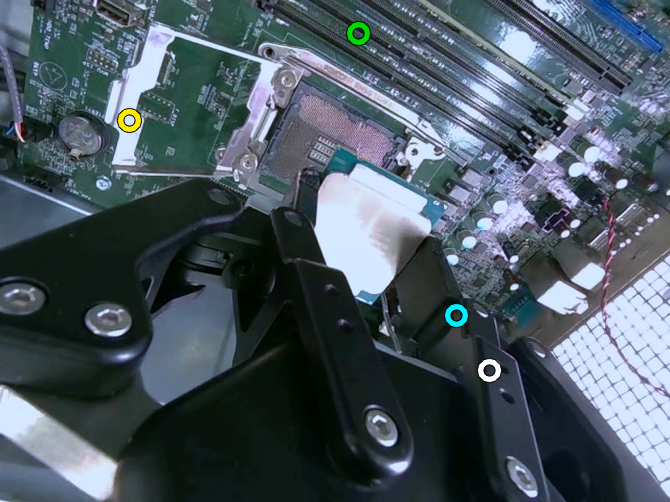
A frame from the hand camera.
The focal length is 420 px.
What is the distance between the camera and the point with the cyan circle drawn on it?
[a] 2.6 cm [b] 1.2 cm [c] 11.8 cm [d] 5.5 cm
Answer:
[c] 11.8 cm
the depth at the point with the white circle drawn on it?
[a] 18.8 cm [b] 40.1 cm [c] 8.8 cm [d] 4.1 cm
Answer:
[c] 8.8 cm
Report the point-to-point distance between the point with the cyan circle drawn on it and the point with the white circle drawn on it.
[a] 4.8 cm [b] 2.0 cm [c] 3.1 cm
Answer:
[c] 3.1 cm
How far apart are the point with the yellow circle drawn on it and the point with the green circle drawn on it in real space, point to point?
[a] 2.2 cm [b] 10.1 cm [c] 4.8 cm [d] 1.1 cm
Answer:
[b] 10.1 cm
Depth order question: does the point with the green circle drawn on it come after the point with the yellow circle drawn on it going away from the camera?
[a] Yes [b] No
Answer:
[a] Yes
